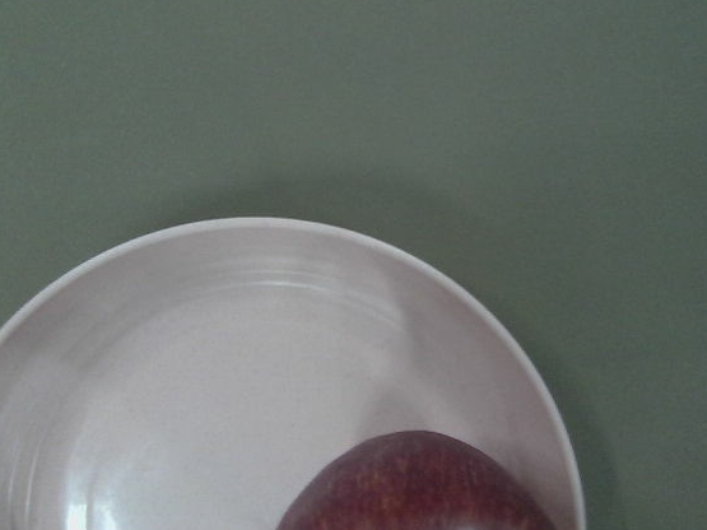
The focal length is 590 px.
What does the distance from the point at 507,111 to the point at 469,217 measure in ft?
0.134

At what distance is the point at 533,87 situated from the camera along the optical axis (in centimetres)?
21.2

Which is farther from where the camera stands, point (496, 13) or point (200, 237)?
point (496, 13)

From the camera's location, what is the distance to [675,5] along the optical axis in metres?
0.211

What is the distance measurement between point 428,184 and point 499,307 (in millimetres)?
52

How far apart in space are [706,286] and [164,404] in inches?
7.87

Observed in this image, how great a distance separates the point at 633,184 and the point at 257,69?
14.2cm

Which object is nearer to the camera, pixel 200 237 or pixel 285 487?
pixel 200 237

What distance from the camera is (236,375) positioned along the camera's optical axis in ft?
0.688

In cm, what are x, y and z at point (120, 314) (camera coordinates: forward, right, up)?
(20.1, -7.8, -1.6)

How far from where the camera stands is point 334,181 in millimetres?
213

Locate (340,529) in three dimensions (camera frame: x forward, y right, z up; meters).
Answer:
(0.161, -0.003, -0.072)

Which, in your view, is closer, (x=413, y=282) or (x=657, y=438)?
(x=413, y=282)

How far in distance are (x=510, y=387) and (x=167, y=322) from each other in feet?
0.388

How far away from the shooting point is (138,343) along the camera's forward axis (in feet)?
0.678

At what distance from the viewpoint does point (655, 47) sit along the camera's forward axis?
21.2cm

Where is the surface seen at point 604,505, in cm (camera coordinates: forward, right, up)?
(21.4, 9.2, -8.8)

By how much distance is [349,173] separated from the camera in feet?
0.698

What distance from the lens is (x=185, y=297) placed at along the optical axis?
0.204 metres

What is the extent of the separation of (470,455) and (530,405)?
0.030 metres

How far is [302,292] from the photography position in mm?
202
